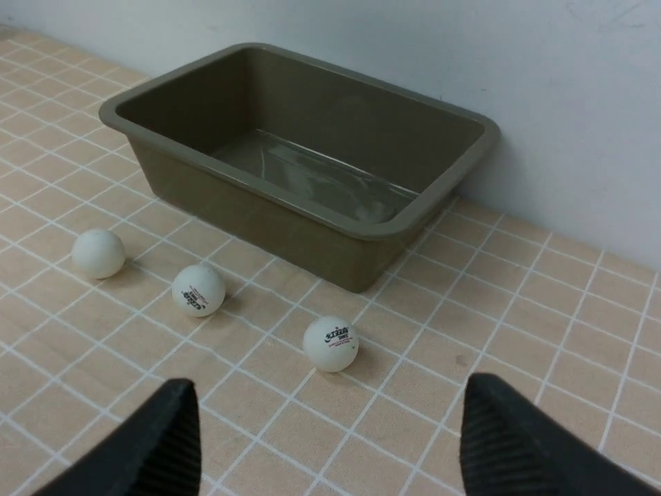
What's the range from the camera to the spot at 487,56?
Approximately 55.8 cm.
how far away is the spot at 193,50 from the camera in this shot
Approximately 74.6 cm.
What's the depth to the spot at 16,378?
Approximately 42.3 cm.
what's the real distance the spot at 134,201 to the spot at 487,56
Approximately 35.0 cm.
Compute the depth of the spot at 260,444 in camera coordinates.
Approximately 39.7 cm.
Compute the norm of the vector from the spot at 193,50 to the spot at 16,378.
Approximately 46.1 cm.
